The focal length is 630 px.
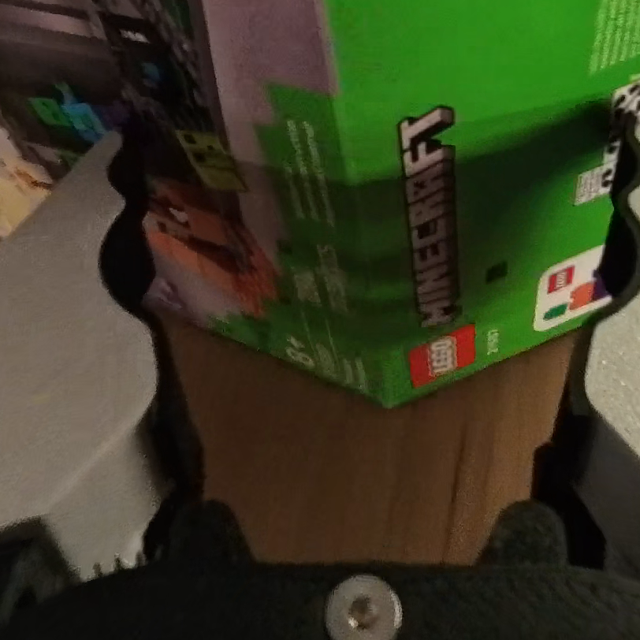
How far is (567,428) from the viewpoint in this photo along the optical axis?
78mm

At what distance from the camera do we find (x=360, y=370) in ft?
0.564

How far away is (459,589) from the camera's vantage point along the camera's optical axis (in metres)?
0.057

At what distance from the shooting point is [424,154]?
0.372ft

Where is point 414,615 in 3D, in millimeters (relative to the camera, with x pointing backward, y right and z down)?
(-56, 8, 22)

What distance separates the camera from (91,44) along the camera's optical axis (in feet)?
0.416

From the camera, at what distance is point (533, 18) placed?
99mm

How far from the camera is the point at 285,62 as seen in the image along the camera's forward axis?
9.9cm

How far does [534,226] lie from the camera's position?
142 mm

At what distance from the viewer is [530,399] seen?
0.188m
